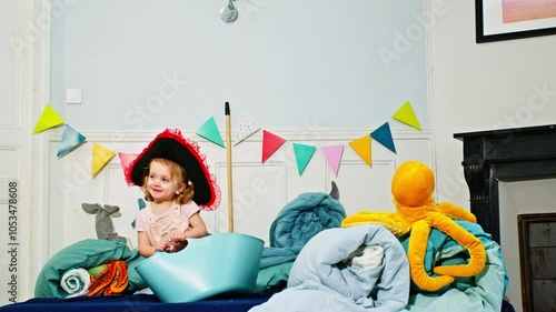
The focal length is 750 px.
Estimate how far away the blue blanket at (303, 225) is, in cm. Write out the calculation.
Edges: (260, 266), (343, 205)
Real size: about 38.9 cm
Size in the image = sqrt((343 - 260)^2 + (266 - 205)^2) = 103 px
Depth = focal length * real size / size in the image = 750 * 38.9 / 103 = 283.3 cm
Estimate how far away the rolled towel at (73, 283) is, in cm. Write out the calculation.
Edges: (60, 283), (90, 283)
Real size: about 11.0 cm
Size in the image = 90 - 60 = 30 px
Depth = focal length * real size / size in the image = 750 * 11.0 / 30 = 275.0 cm
